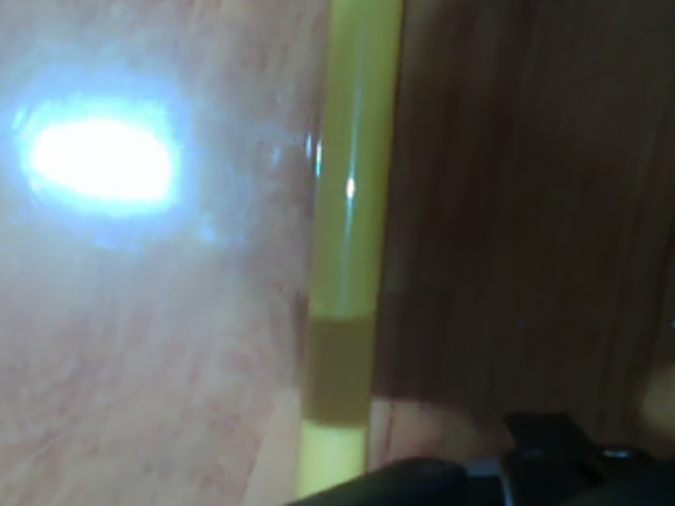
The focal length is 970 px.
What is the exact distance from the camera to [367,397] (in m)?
0.268

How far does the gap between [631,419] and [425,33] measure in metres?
0.132

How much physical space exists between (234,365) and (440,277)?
6.5 cm

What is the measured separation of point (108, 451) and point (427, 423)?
3.63 inches

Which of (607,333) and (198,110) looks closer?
(198,110)

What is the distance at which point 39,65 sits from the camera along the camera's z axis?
26.2cm

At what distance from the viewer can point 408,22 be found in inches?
10.61

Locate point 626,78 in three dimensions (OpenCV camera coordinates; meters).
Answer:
(0.084, -0.051, 0.277)

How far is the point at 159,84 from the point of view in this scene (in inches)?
10.45

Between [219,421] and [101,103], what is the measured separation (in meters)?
0.095

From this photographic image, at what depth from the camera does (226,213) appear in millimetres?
273

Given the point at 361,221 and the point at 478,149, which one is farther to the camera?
the point at 478,149

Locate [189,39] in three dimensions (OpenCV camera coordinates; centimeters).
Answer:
(-4.0, -5.8, 26.4)

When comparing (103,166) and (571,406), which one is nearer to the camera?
(103,166)

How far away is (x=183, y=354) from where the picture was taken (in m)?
0.278

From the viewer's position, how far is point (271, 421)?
0.283 m

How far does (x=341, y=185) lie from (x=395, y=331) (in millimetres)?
52

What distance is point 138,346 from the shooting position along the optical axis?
0.276 meters

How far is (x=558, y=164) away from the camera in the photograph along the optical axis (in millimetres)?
280

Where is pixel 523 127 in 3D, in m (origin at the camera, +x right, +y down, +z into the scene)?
(0.054, -0.036, 0.277)

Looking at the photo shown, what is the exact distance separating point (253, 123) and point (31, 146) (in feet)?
0.196
